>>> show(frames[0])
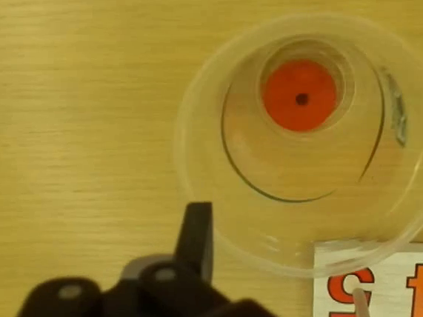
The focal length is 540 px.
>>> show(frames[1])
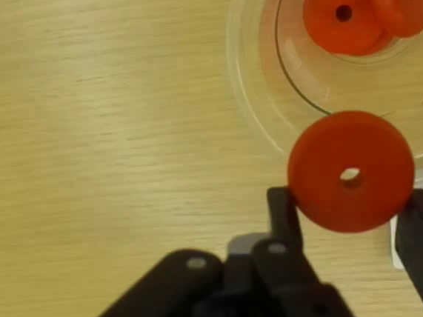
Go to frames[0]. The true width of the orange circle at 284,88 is 3.5 centimetres.
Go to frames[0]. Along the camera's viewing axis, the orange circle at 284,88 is 25.4 centimetres out.
